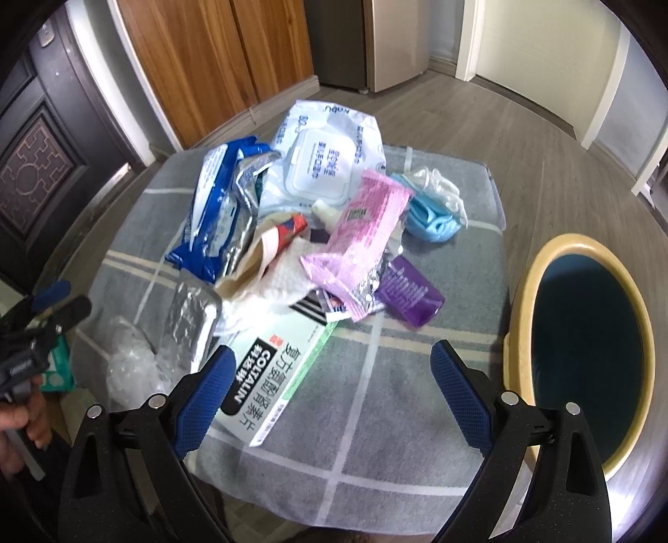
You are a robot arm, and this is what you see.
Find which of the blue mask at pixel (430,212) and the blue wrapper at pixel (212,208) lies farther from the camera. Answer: blue wrapper
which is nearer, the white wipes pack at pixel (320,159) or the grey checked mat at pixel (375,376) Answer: grey checked mat
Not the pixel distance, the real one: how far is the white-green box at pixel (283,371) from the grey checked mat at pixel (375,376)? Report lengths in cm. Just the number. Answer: 6.8
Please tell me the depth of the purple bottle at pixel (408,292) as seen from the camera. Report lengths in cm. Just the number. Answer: 17.5
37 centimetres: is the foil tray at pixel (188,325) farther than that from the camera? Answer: no
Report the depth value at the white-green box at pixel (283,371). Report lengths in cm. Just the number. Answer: 17.1
